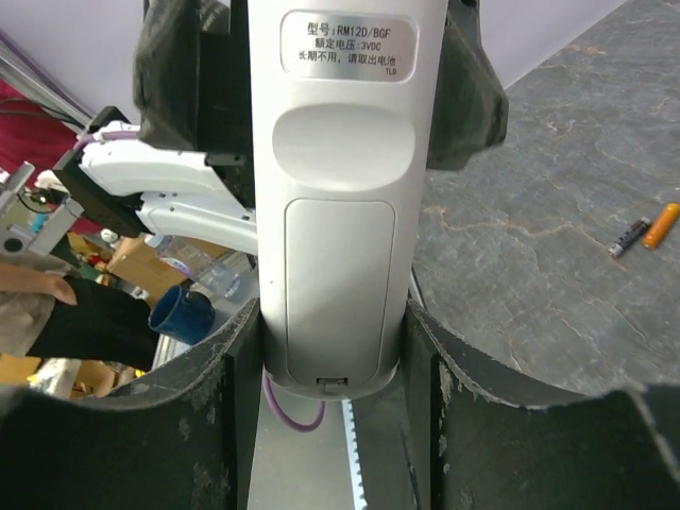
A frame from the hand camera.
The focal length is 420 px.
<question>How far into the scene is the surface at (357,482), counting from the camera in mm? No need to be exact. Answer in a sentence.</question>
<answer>It's about 408 mm away.</answer>
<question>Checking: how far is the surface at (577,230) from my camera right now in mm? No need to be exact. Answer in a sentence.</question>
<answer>The depth is 405 mm.</answer>
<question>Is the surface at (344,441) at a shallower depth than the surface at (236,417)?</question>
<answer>nope</answer>
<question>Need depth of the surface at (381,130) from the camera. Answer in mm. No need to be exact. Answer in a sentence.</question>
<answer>It's roughly 95 mm from the lens.</answer>
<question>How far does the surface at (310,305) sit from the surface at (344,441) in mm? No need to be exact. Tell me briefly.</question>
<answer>378 mm</answer>
